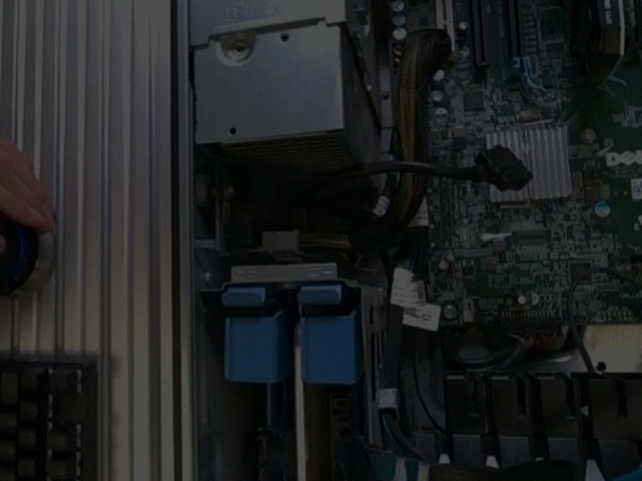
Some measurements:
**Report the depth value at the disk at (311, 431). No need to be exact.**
24 centimeters.

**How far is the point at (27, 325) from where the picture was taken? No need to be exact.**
44 centimeters.

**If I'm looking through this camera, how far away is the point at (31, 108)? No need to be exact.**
46 centimeters.

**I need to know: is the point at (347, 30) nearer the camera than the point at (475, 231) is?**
Yep.

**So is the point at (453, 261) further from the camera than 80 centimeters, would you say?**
Nope.

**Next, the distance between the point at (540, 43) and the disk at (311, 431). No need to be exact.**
27 centimeters.

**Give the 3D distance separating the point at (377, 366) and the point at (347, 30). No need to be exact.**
15 centimeters.

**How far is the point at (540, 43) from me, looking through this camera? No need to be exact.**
36 centimeters.

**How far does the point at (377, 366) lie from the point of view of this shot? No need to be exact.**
28 centimeters.

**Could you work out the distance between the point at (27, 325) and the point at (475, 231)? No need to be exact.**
34 centimeters.

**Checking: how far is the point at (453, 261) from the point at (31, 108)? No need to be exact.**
35 centimeters.

